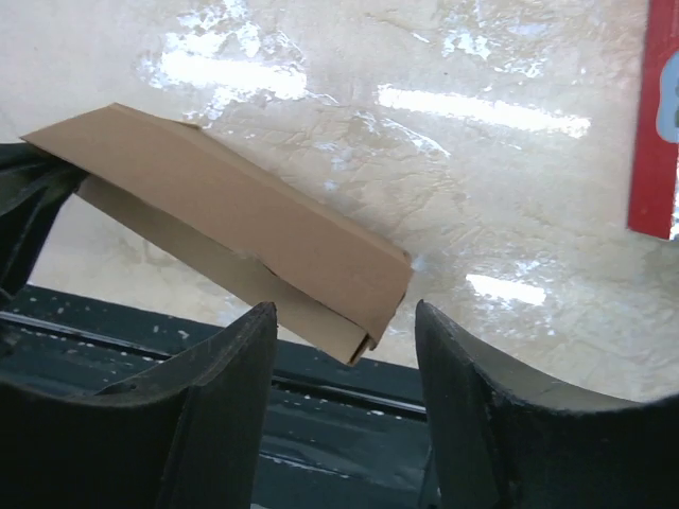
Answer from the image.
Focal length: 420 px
**Question:** Range to the spot at pixel x=98, y=270?
**Answer:** 339 mm

**Question:** Which one is more in the foreground, the spot at pixel x=297, y=34 or the spot at pixel x=330, y=483?
**Answer:** The spot at pixel x=297, y=34

**Question:** Report the depth value at the spot at pixel x=159, y=393.
**Answer:** 70 mm

**Question:** What is the true 3D distance from the spot at pixel x=159, y=393 to the spot at pixel x=529, y=21?
**Answer:** 289 mm

**Question:** For this image, determine the depth of the spot at pixel x=196, y=433.
**Answer:** 73 mm

**Question:** How long would a straight line from the spot at pixel x=152, y=188 to the spot at pixel x=98, y=270 be?
**Answer:** 205 mm

**Question:** Okay, the spot at pixel x=152, y=188 versus the spot at pixel x=529, y=21: which one's closer to the camera?
**Answer:** The spot at pixel x=152, y=188

**Question:** Distance from the spot at pixel x=297, y=34 to the spot at pixel x=330, y=483?
**Answer:** 338 mm

